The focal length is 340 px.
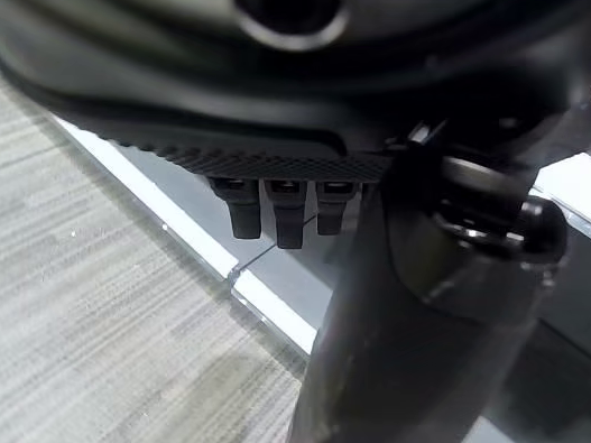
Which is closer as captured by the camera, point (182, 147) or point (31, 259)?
point (182, 147)

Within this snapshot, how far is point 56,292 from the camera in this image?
692mm

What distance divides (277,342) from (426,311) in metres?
0.654

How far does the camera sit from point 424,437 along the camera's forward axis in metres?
0.068

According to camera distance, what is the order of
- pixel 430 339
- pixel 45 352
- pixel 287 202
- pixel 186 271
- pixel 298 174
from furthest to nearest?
pixel 186 271 > pixel 45 352 > pixel 287 202 > pixel 298 174 > pixel 430 339

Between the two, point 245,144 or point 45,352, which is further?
point 45,352

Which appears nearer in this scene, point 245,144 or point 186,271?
point 245,144

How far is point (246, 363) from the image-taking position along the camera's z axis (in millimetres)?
634

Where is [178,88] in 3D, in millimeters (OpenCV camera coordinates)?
(-17, -20, 54)

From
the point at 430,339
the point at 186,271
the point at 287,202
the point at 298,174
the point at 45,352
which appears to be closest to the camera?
the point at 430,339

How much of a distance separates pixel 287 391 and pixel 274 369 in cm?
4.8

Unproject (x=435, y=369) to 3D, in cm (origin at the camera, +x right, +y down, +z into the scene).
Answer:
(2.6, 2.8, 6.0)

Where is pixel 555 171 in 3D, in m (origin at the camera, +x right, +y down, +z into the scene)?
(0.187, -0.036, 0.230)

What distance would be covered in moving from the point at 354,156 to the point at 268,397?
0.632 meters

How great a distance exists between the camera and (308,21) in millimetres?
46

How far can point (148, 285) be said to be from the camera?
0.720m

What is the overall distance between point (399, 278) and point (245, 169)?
45 mm

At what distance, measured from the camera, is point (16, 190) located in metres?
0.833

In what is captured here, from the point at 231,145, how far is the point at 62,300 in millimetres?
773

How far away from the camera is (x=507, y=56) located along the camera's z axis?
45 millimetres

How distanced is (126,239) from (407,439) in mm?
820

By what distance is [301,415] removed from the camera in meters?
0.088

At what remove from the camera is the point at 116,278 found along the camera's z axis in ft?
2.369
